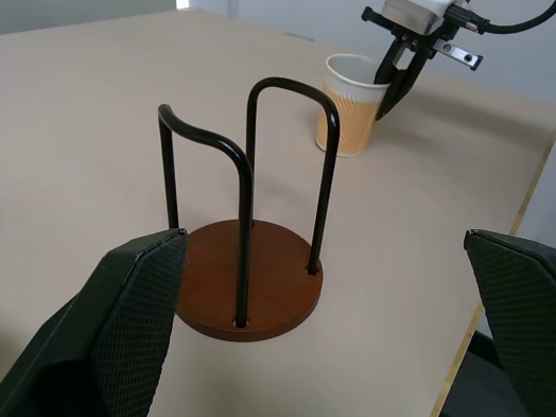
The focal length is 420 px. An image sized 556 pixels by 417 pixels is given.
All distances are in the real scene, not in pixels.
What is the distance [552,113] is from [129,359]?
0.654 meters

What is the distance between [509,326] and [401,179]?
1.082ft

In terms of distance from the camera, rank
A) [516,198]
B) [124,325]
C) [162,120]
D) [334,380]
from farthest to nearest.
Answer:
[516,198], [334,380], [162,120], [124,325]

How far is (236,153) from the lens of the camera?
0.166 m

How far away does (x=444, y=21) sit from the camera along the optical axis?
354mm

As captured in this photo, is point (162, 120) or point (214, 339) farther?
point (214, 339)

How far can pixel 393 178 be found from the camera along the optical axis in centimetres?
40.2

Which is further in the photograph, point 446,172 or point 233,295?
point 446,172

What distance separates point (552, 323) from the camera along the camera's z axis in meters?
0.070

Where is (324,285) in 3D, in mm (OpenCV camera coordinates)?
(31, 52, 282)

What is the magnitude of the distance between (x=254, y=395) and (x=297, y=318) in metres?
0.050

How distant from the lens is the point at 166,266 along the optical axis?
8.8cm

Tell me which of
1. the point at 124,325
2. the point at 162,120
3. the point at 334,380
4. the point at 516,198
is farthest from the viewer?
the point at 516,198

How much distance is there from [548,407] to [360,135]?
361mm

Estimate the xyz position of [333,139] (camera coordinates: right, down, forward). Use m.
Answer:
(0.028, -0.035, 0.210)

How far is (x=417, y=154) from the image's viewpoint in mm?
445

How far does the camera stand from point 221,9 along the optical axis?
3.247ft

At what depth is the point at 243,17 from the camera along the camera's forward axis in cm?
99.7

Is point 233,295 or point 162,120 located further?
point 233,295

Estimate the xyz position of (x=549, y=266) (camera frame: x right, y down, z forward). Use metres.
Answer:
(0.048, 0.010, 0.074)

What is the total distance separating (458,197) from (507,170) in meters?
0.093

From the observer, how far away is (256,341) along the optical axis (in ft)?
0.788

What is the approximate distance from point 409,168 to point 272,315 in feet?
0.804
